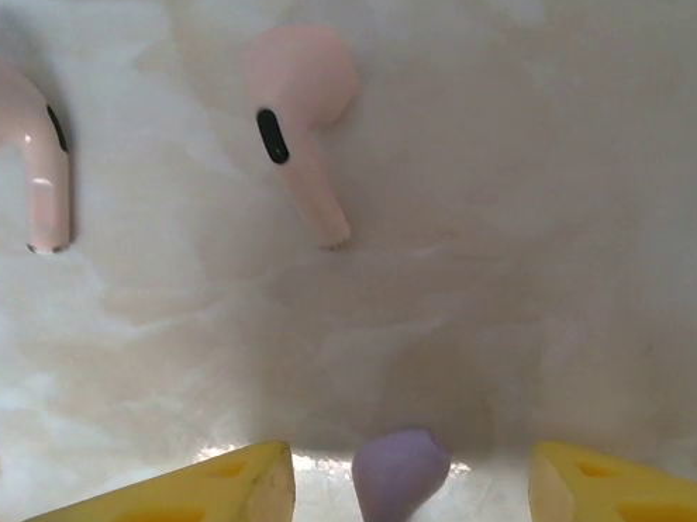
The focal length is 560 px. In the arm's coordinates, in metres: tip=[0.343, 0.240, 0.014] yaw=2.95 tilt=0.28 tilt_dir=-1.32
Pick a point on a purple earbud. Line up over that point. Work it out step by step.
Purple earbud: pixel (397, 476)
Spot straight below the gripper: (412, 468)
Gap right in the image ≈ -0.001 m
Gap up in the image ≈ 0.002 m
Image right, in the arm's axes = (cos(yaw), sin(yaw)) = (cos(2.95), sin(2.95)) = (-0.982, 0.190)
Image up, in the arm's axes = (-sin(yaw), cos(yaw)) = (-0.190, -0.982)
Move = gap right × image right + gap up × image up = -0.001 × (-0.982, 0.190) + 0.002 × (-0.190, -0.982) = (0.001, -0.002) m
New position = tip + move = (0.343, 0.240) + (0.001, -0.002) = (0.344, 0.238) m
Length of the move = √(0.001² + (-0.002)²) = 0.002 m
Lined up before moving (within 0.02 m)? 0.002 < 0.02, so yes
